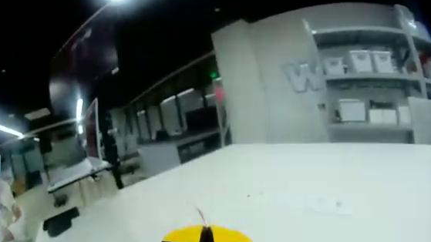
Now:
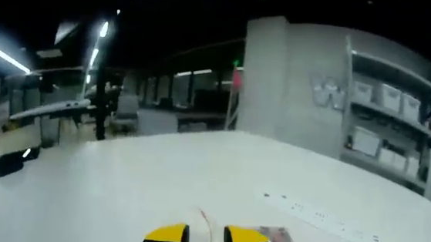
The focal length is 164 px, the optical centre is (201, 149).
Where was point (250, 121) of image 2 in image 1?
[242, 129]
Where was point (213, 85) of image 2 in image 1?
[199, 102]
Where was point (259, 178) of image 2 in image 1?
[244, 184]
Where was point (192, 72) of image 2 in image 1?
[176, 96]
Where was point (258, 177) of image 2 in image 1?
[244, 184]
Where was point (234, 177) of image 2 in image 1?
[226, 189]
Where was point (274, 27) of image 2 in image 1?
[236, 32]
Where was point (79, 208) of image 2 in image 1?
[134, 235]
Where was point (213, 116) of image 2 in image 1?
[207, 134]
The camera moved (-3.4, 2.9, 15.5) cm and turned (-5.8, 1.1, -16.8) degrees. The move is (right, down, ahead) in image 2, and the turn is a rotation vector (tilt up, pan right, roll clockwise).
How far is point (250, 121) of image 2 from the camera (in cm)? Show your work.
In image 1: (242, 129)
Lens distortion: small
With the camera's turn undone = (242, 129) rotated by (5.8, -1.1, 16.8) degrees = (246, 125)
Shift in x = 246 - 250 = -4 px, too small to triangulate
Depth by eye ≈ 277.2 cm
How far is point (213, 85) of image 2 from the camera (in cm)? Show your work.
In image 1: (199, 102)
Lens distortion: small
With the camera's turn undone = (199, 102) rotated by (5.8, -1.1, 16.8) degrees = (212, 85)
Shift in x = 212 - 213 = -1 px, too small to triangulate
Depth by eye ≈ 328.8 cm
